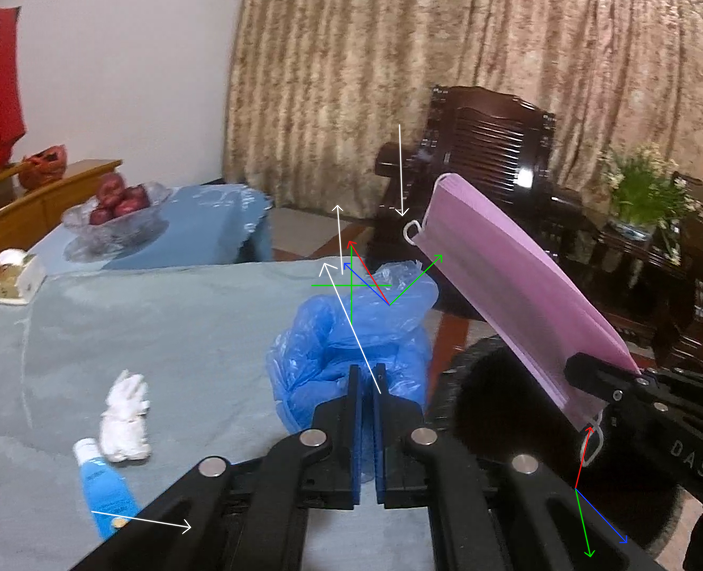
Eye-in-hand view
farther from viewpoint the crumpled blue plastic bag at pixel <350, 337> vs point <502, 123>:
Point <502, 123>
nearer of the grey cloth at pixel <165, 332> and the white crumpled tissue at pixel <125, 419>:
The white crumpled tissue
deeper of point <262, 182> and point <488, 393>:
Point <262, 182>
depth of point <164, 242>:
0.58 m
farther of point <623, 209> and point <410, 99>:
Point <410, 99>
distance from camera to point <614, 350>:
0.12 m
